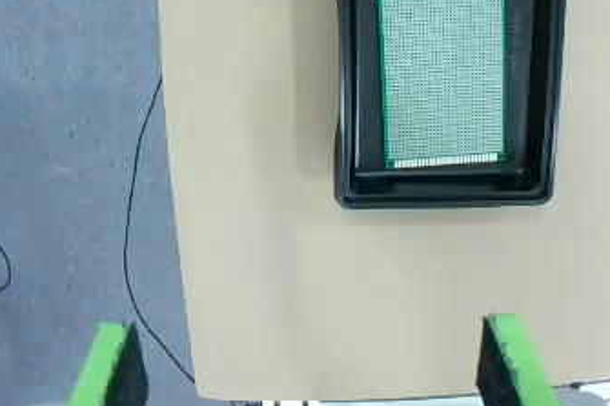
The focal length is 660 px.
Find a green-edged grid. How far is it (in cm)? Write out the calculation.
Pixel: (443, 28)
Edge pixels: (381, 76), (505, 70)
Apparent size = √((505 - 381)² + (76 - 70)²) = 124 px
Actual size ≈ 8.0 cm
Distance from the camera = focal length · actual size / apparent size = 660 · 8.0 / 124 = 42.6 cm
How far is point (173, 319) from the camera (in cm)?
144.2
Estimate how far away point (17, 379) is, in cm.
151.9
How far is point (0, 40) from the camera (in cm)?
126.3
